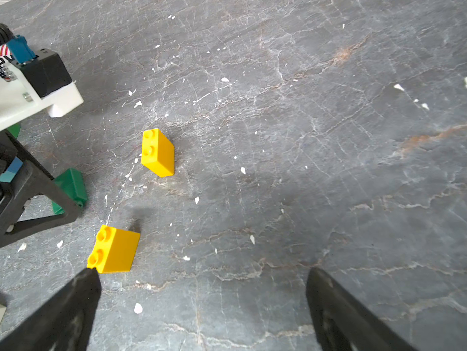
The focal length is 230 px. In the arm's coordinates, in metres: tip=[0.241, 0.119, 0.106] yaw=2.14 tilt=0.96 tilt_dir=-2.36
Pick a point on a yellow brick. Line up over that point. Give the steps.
Yellow brick: pixel (115, 249)
Going straight down, the gripper lands at: (242, 275)
Error right in the image ≈ -0.098 m
Error up in the image ≈ 0.018 m
Image right, in the arm's axes = (cos(yaw), sin(yaw)) = (cos(2.14), sin(2.14)) = (-0.539, 0.842)
Image up, in the arm's axes = (-sin(yaw), cos(yaw)) = (-0.842, -0.539)
Move = error right × image right + error up × image up = -0.098 × (-0.539, 0.842) + 0.018 × (-0.842, -0.539) = (0.038, -0.092) m
Goal = tip + move = (0.241, 0.119) + (0.038, -0.092) = (0.279, 0.027) m
Distance to move = √(0.038² + (-0.092)²) = 0.100 m
Lined up already (within 0.02 m)? 0.100 ≥ 0.02, so no
